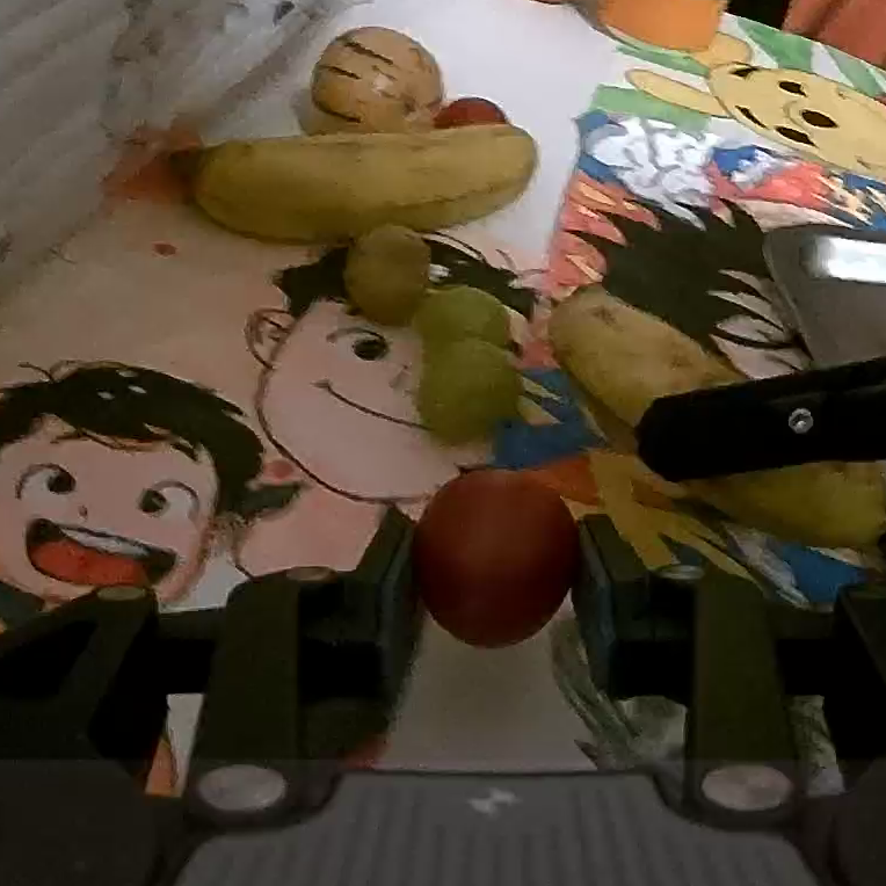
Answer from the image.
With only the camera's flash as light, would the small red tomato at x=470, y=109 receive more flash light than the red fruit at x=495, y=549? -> No.
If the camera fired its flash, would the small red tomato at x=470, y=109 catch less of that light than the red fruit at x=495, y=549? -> Yes.
